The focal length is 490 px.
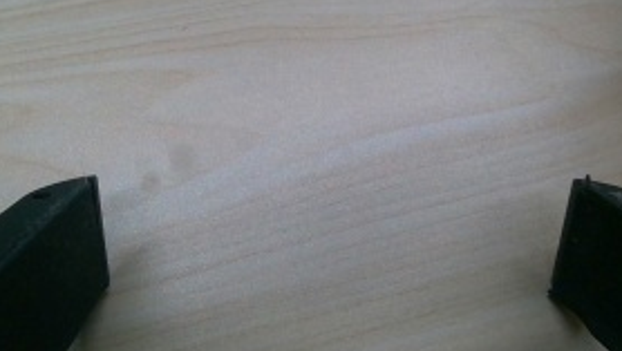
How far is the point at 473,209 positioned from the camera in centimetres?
10.6

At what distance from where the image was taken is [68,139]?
0.367 feet

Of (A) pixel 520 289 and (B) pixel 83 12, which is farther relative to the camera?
(B) pixel 83 12

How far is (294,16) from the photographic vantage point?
130 millimetres

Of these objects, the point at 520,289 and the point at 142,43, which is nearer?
the point at 520,289

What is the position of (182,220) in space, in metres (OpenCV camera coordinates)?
(-0.028, 0.010, 0.104)

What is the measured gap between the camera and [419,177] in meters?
0.110

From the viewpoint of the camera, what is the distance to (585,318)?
8.8cm

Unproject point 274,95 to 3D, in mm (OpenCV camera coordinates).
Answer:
(-9, -20, 119)

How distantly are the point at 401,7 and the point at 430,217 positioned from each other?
6.1 centimetres

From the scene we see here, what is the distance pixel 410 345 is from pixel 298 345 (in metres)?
0.022

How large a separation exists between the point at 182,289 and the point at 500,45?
9.9 cm

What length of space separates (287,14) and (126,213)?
6.7 cm

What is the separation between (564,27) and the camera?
0.131m

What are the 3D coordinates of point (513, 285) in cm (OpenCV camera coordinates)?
(4.1, 2.2, 10.0)

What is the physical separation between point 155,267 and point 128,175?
2.3cm

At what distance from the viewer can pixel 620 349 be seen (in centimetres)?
7.8

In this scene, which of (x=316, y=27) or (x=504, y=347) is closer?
(x=504, y=347)

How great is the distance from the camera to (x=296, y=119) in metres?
0.116

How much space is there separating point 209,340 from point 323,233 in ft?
0.103

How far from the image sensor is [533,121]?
0.385 feet
